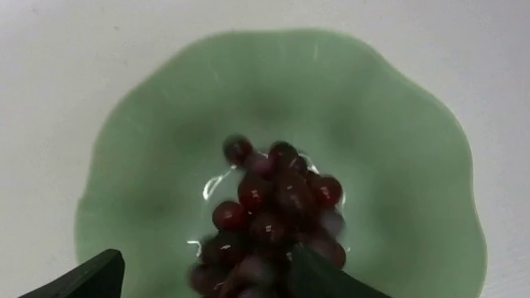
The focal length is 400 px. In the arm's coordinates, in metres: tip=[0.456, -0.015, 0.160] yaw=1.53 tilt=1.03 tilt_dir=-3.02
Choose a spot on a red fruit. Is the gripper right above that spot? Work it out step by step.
Red fruit: at (230, 217)
Where the gripper would land: (241, 257)
Gap right in the picture ≈ -0.008 m
Gap up in the picture ≈ 0.023 m
Picture right, in the arm's axes = (cos(yaw), sin(yaw)) = (cos(1.53), sin(1.53)) = (0.041, 0.999)
Picture up, in the arm's axes = (-sin(yaw), cos(yaw)) = (-0.999, 0.041)
Move = gap right · picture right + gap up · picture up = -0.008 · (0.041, 0.999) + 0.023 · (-0.999, 0.041) = (-0.023, -0.007) m
Goal = tip + move = (0.456, -0.015) + (-0.023, -0.007) = (0.433, -0.022) m
Distance to move = √((-0.023)² + (-0.007)²) = 0.024 m
Lined up (within 0.02 m)? 0.024 ≥ 0.02, so no
